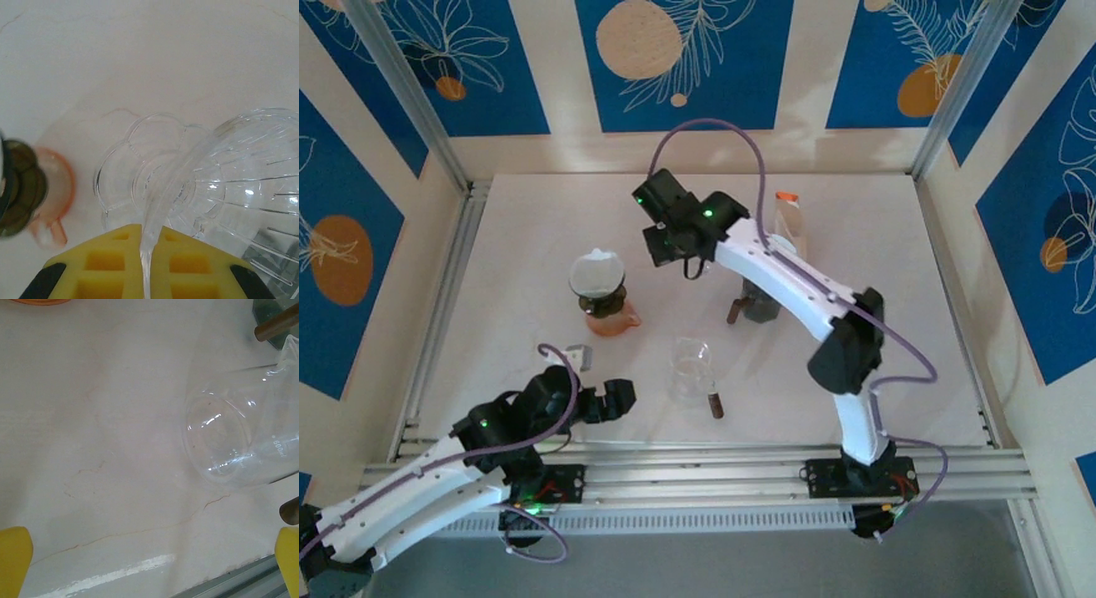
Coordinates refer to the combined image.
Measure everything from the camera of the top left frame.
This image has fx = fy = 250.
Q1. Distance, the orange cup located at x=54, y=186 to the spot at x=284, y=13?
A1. 40.6 cm

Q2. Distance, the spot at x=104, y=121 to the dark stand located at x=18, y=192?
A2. 14.7 cm

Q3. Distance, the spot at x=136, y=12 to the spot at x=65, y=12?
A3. 10.6 cm

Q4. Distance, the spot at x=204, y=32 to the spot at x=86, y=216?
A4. 30.3 cm

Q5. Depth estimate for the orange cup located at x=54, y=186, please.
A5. 30.9 cm

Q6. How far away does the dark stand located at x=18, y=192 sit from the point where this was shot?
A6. 21.9 cm

